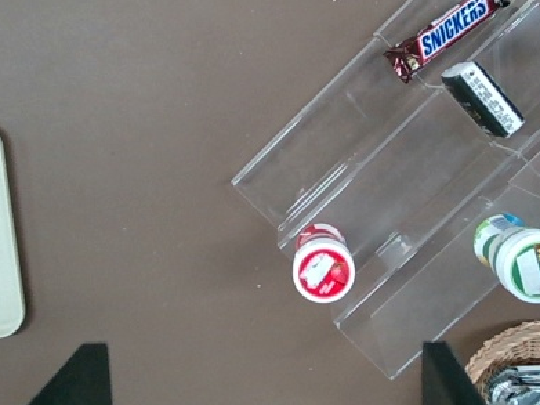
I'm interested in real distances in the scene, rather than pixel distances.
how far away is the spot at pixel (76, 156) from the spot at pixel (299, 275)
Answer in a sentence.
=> The direct distance between the spot at pixel (299, 275) and the spot at pixel (76, 156) works out to 334 mm.
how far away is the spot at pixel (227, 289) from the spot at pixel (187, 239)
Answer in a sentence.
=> The direct distance between the spot at pixel (187, 239) and the spot at pixel (227, 289) works out to 74 mm.
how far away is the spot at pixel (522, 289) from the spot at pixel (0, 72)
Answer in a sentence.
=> The direct distance between the spot at pixel (0, 72) and the spot at pixel (522, 289) works out to 578 mm.
